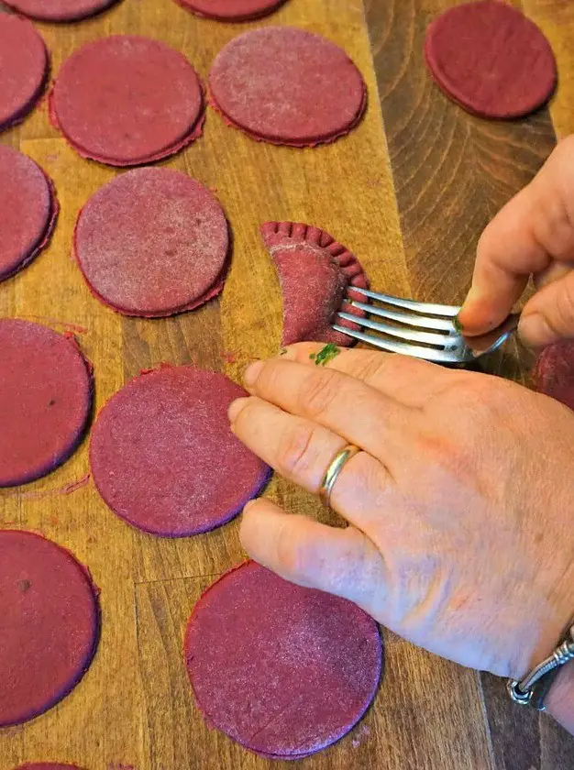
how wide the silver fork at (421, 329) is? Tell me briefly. That'd be about 0.9 inches.
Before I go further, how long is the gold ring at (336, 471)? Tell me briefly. It comes to about 0.9 inches.
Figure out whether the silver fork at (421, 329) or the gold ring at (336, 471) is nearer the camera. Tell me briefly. The gold ring sits closer.
